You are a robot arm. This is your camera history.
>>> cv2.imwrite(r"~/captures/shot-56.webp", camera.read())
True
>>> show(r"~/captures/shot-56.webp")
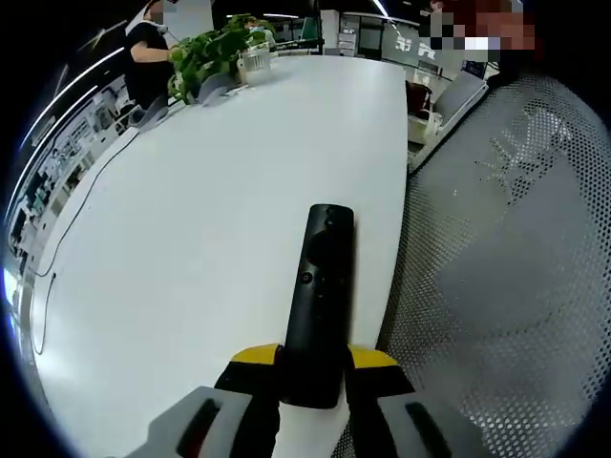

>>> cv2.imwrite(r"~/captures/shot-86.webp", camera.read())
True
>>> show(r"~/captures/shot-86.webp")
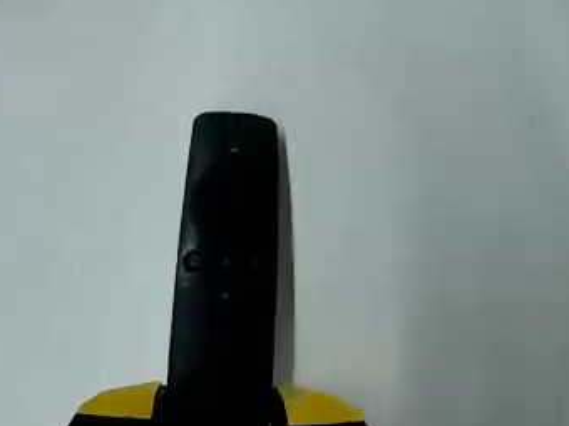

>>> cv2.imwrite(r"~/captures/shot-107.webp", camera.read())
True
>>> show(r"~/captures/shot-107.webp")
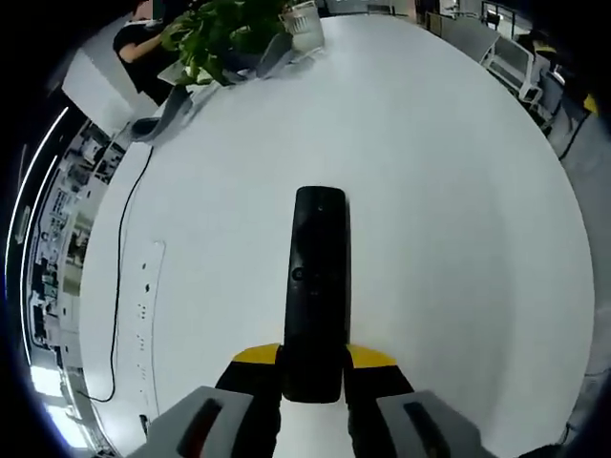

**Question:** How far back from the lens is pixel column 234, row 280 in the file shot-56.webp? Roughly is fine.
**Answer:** 15 cm from the camera.

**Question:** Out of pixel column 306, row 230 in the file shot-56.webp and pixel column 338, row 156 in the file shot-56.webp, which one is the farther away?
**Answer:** Pixel column 338, row 156 in the file shot-56.webp is further away.

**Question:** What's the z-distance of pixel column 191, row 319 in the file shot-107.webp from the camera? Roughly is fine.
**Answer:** I'd estimate 16 cm.

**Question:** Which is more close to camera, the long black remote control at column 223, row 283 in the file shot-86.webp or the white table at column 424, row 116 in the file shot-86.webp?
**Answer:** The long black remote control sits closer.

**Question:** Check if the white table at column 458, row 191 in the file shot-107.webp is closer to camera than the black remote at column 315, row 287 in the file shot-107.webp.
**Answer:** No.

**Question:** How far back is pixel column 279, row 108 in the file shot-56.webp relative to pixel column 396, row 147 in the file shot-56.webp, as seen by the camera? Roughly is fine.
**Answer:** Depth difference is 8 cm.

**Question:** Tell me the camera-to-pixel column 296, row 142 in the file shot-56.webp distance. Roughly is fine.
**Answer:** Approximately 25 cm.

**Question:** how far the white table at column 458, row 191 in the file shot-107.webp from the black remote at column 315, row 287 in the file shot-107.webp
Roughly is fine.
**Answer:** Around 15 cm.

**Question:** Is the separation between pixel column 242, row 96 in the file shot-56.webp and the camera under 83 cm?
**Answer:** Yes.

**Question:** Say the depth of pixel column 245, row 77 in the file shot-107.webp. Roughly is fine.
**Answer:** That's 29 cm.

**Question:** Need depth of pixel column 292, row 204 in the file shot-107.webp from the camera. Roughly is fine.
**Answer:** Somewhere near 17 cm.

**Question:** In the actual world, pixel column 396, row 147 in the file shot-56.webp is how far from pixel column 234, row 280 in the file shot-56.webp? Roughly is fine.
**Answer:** I'd say 26 cm.

